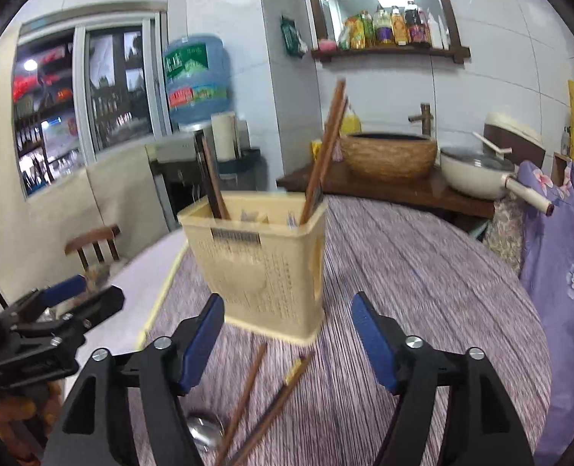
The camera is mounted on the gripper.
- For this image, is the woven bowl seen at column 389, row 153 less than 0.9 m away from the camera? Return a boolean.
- True
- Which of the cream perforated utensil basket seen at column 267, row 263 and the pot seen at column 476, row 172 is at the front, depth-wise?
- Pretty sure it's the cream perforated utensil basket.
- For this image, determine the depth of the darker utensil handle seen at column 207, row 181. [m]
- 0.261 m.
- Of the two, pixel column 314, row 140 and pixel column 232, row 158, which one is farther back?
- Pixel column 314, row 140 is further away.
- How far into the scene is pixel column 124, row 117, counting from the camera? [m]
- Depth: 0.779 m.
